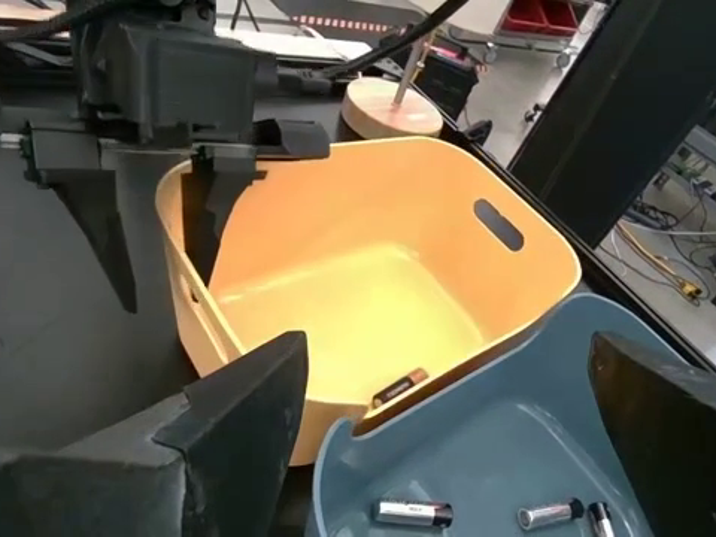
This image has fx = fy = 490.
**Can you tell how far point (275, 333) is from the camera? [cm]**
38.8 cm from the camera.

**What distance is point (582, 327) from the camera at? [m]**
I'd estimate 0.355 m.

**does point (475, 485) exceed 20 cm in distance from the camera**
yes

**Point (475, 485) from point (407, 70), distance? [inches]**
Best guess: 20.9 in.

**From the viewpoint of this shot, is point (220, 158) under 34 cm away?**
yes

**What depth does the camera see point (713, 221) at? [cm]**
Roughly 246.7 cm.

